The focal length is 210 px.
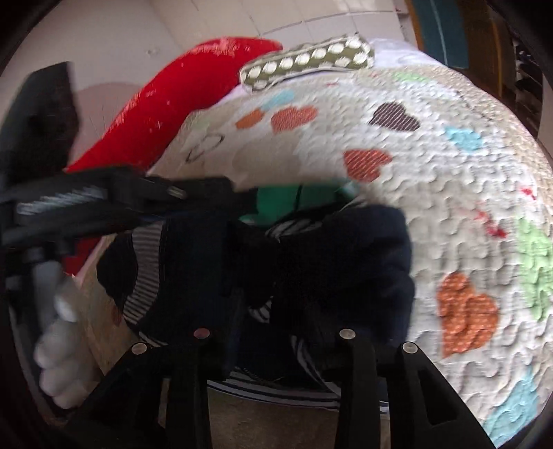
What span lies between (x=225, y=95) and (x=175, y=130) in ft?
1.056

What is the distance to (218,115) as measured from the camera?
51.8cm

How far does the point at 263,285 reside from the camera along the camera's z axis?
13.3 cm

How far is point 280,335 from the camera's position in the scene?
4.81 inches

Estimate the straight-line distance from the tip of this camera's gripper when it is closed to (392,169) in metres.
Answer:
0.168

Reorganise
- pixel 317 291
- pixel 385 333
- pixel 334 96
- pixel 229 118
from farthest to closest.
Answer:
pixel 229 118 → pixel 334 96 → pixel 317 291 → pixel 385 333

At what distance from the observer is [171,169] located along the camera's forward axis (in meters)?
0.432

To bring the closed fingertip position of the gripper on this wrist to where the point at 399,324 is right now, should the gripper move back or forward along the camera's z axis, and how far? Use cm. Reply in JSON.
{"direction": "back", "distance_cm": 3.2}

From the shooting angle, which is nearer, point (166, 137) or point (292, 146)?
point (292, 146)

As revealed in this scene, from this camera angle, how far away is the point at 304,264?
0.429 feet

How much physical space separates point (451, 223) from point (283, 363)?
0.167 meters

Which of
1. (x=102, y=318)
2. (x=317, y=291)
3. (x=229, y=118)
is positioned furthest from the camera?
(x=229, y=118)

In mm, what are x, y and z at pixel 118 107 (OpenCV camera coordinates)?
(-1224, -1028, 1109)

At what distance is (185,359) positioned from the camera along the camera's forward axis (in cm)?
6.2

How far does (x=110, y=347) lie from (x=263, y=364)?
0.252 m

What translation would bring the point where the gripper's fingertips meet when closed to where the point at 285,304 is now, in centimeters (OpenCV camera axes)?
(0.6, 0.4, -0.5)

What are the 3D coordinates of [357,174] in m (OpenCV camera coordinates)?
(0.086, -0.064, 0.198)

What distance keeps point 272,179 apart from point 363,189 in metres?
0.108

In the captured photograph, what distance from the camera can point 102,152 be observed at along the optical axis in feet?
1.316

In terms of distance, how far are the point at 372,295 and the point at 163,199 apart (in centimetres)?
12.7

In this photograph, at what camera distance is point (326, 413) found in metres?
0.099

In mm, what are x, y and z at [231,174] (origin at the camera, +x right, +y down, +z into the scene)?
(-61, -91, 293)

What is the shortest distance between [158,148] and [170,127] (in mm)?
79

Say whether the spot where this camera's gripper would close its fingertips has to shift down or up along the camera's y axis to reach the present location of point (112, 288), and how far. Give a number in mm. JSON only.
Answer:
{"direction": "down", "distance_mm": 26}

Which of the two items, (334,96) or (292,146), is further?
(334,96)

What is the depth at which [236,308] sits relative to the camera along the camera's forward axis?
93mm

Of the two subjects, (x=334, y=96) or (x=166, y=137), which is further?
(x=166, y=137)
